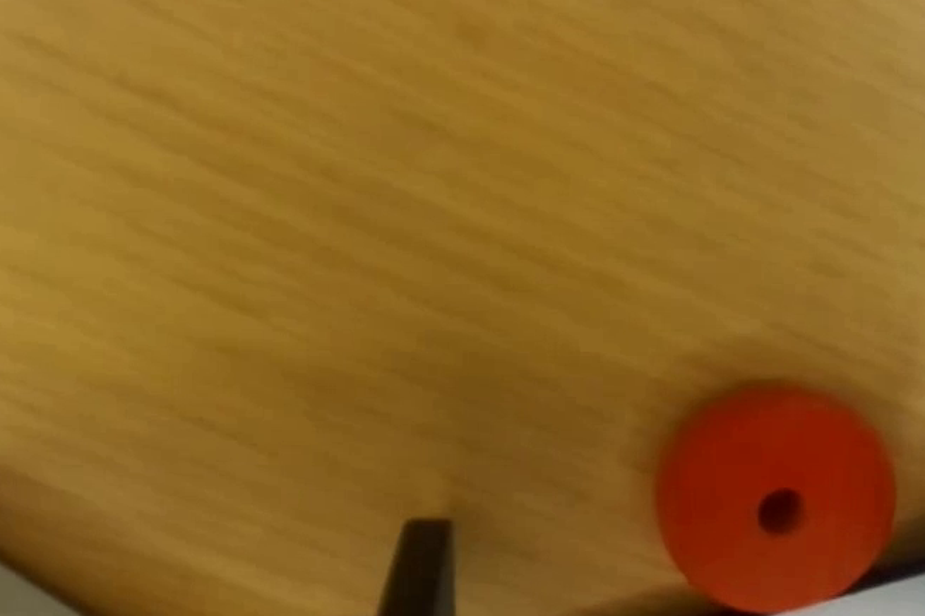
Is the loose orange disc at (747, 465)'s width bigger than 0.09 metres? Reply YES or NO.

NO.

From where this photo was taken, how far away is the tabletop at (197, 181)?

0.145 metres.

